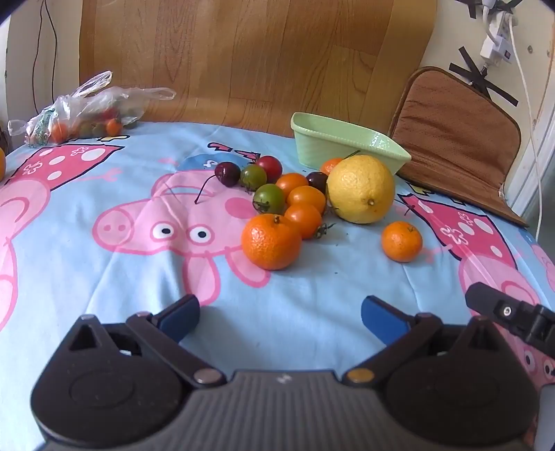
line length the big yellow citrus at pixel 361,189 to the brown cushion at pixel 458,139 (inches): 17.2
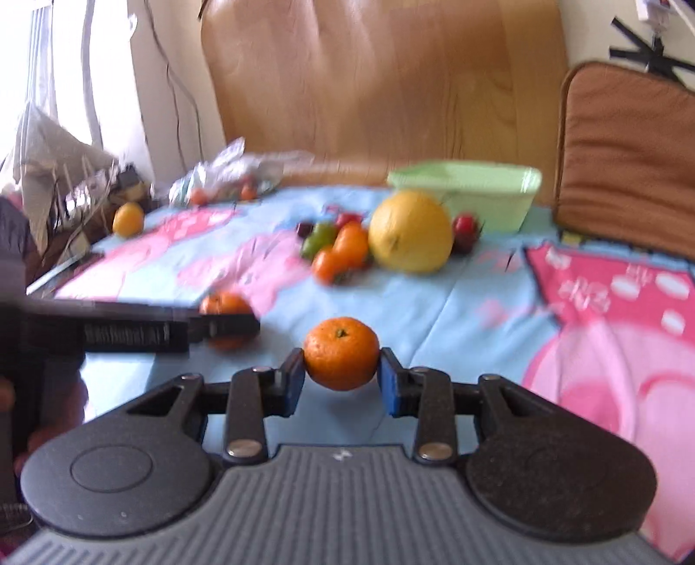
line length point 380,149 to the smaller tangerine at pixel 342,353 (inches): 19.7
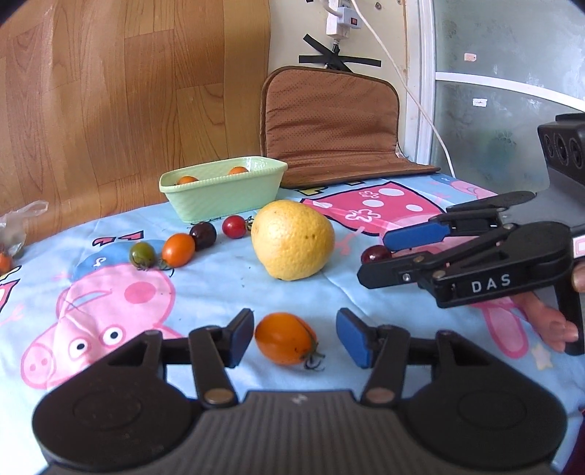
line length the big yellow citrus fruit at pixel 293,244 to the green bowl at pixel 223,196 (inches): 6.9
